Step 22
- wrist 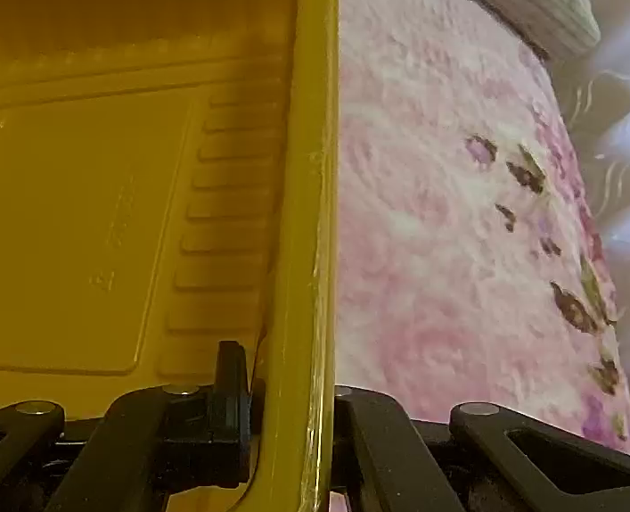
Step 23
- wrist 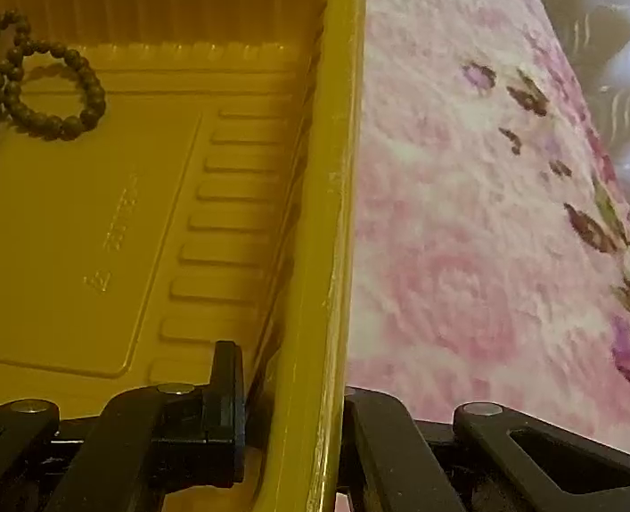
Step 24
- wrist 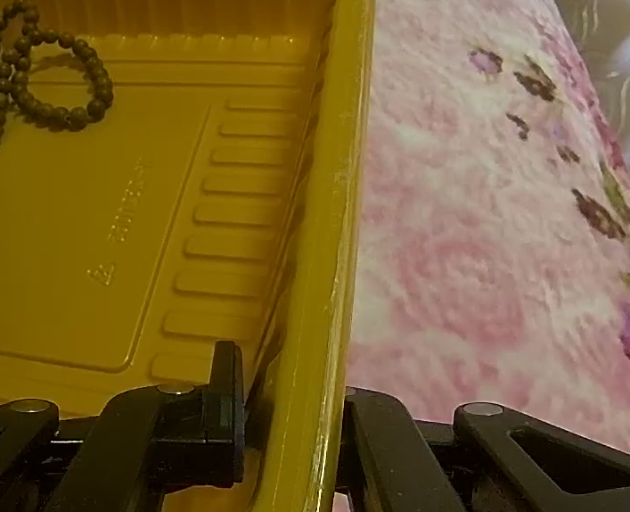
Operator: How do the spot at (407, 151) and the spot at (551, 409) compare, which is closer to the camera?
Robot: spot at (551, 409)
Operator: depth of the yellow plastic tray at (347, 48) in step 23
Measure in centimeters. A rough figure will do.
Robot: 17
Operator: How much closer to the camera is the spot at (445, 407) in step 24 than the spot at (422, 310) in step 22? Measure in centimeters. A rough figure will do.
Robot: 10
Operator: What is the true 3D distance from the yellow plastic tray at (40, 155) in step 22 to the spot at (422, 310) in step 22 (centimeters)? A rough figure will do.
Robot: 27
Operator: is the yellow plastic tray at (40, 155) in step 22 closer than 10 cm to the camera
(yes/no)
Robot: no
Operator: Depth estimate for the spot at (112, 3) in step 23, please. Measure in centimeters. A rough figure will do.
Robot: 28
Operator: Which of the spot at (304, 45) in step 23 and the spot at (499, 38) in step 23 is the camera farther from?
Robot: spot at (499, 38) in step 23
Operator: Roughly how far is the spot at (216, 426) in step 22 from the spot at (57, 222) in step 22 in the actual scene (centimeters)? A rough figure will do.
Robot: 14
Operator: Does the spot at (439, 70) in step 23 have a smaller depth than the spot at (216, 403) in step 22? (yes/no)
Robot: no
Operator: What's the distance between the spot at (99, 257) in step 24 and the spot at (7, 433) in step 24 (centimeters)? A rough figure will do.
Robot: 14
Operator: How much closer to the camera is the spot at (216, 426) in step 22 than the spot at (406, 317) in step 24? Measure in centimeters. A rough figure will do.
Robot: 25
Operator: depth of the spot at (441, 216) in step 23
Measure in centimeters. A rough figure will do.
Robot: 42
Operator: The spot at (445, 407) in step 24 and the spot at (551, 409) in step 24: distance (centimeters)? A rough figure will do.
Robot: 8
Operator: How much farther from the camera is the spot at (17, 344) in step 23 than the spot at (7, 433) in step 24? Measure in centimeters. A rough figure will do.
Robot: 12
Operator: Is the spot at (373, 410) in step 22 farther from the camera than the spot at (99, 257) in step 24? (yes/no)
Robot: no
